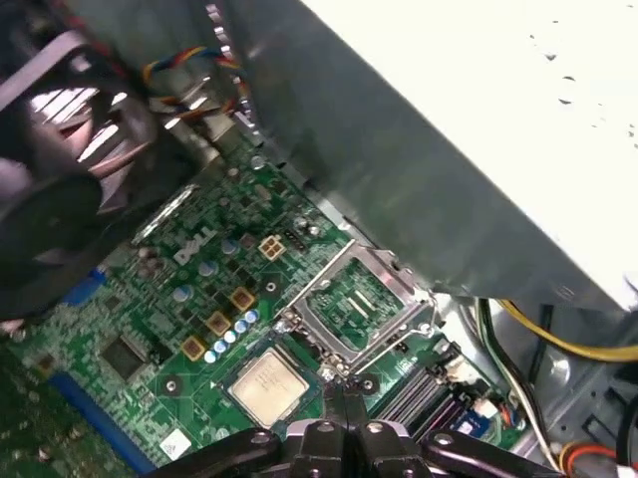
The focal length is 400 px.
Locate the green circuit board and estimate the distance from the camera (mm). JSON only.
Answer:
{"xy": [151, 319], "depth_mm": 214}

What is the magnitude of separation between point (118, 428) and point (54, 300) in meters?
0.089

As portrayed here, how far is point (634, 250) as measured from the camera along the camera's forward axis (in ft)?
0.264

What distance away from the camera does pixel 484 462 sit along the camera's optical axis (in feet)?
0.295

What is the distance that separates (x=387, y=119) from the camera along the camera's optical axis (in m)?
0.097

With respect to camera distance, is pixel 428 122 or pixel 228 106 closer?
pixel 428 122

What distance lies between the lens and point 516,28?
0.277ft

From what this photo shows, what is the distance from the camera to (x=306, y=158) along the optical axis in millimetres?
194

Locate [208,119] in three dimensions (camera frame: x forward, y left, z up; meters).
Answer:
(0.193, 0.053, 0.061)

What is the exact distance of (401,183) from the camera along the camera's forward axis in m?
0.123

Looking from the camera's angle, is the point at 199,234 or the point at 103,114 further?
the point at 199,234

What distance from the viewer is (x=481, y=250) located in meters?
0.114

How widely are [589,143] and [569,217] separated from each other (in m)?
0.017

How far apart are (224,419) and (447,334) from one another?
13.2 centimetres

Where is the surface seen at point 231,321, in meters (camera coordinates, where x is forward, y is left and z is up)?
(0.213, 0.046, -0.041)

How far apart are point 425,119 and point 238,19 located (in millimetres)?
74

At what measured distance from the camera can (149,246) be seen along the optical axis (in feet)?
0.713
